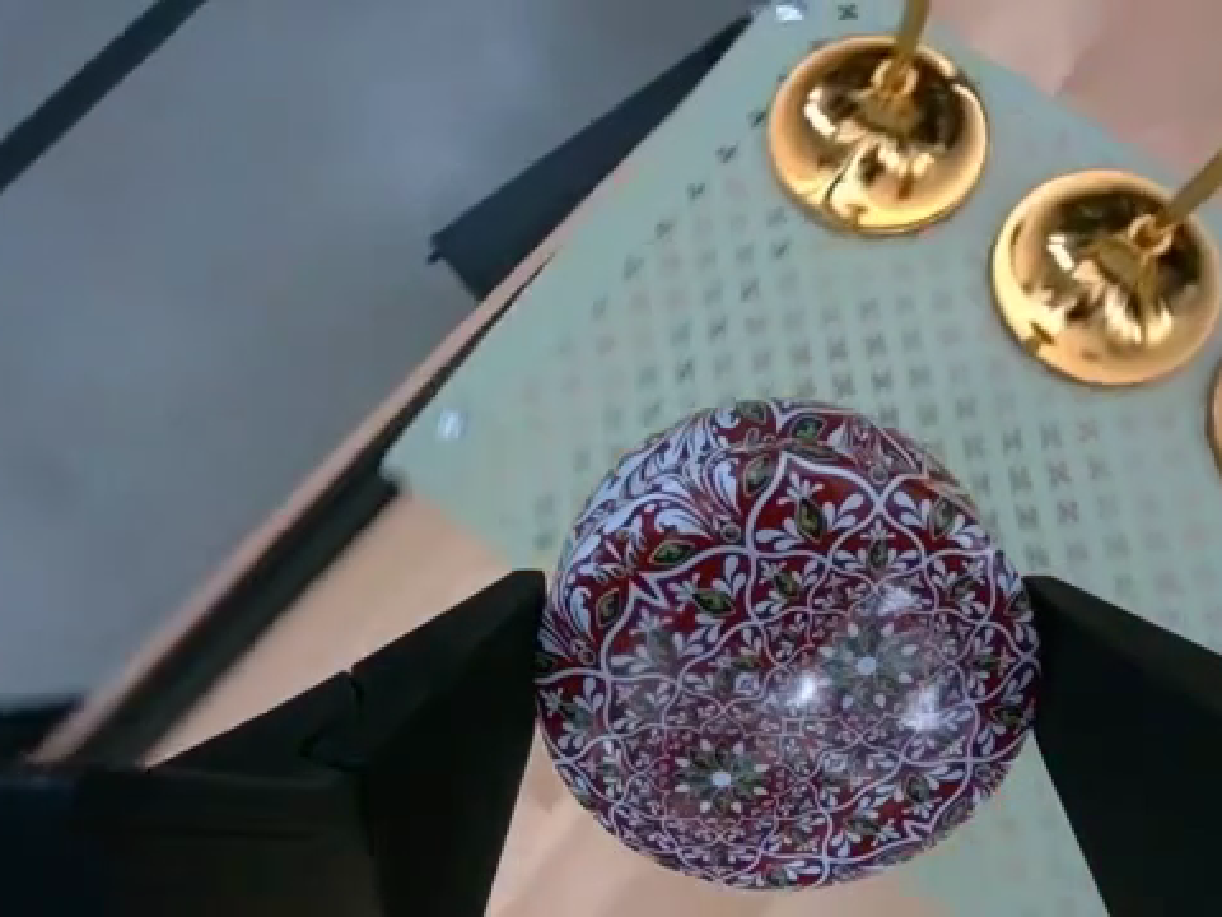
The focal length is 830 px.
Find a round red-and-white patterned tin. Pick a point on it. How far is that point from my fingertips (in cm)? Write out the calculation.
Where the fingertips would meet: pixel (779, 610), depth ≈ 11.0 cm
Round red-and-white patterned tin: pixel (787, 666), depth ≈ 9.8 cm
Forward = object depth − fingertip depth = 9.8 − 11.0 = -1.2 cm
Right of the fingertips ≈ 0.0 cm
Down from the fingertips ≈ 0.5 cm
Straight-line distance = √(forward² + right² + down²) = √((-1.2)² + 0.0² + 0.5²) = 1.3 cm
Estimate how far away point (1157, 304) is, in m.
0.231
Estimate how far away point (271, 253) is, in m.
1.324
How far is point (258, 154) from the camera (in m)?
1.361
